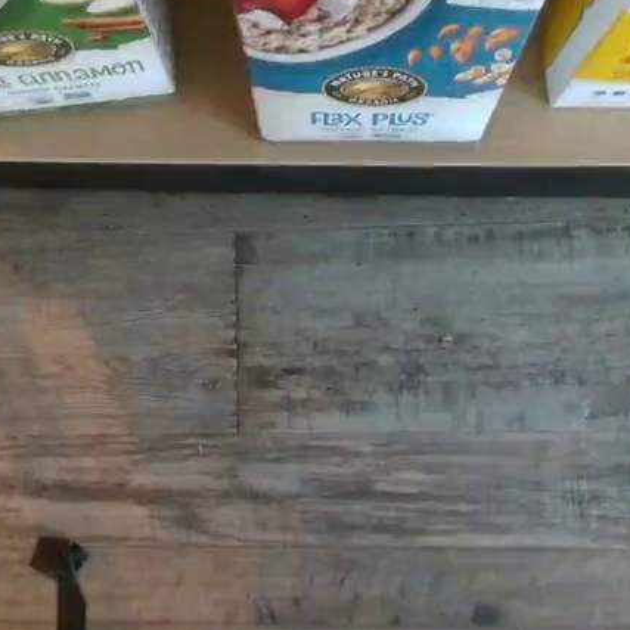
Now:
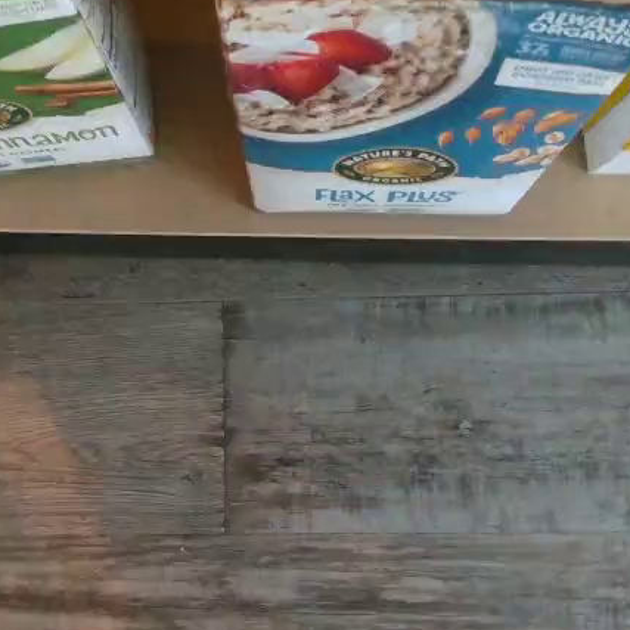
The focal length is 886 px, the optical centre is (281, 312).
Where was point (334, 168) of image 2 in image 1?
[324, 90]
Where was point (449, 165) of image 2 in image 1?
[419, 85]
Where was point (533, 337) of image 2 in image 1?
[509, 261]
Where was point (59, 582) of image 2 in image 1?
[93, 474]
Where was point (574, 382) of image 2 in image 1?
[545, 301]
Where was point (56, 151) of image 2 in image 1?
[92, 86]
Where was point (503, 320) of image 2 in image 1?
[482, 246]
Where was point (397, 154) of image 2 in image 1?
[375, 74]
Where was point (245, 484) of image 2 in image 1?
[254, 391]
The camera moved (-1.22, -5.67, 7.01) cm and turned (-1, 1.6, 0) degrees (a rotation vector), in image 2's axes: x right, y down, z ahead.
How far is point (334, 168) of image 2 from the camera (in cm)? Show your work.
In image 1: (324, 90)
Lens distortion: small
Corrected for the turn = (324, 90) rotated by (1, -1.6, 0) degrees = (299, 74)
Shift in y = 74 - 168 = -94 px
Pixels from centre = 74 - 312 = -238 px
Depth = (focal length * move down - pixels from centre * move ahead) / shift = (886 * (-5.67) - (-238) * 7.01) / (-94) = (-5023.62 - (-1668.38)) / (-94) = -3355.24 / (-94) = 35.7 cm
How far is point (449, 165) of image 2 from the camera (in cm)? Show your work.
In image 1: (419, 85)
Lens distortion: small
Corrected for the turn = (419, 85) rotated by (1, -1.6, 0) degrees = (394, 69)
Shift in y = 69 - 165 = -96 px
Pixels from centre = 69 - 312 = -243 px
Depth = (focal length * move down - pixels from centre * move ahead) / shift = (886 * (-5.67) - (-243) * 7.01) / (-96) = (-5023.62 - (-1703.43)) / (-96) = -3320.19 / (-96) = 34.6 cm
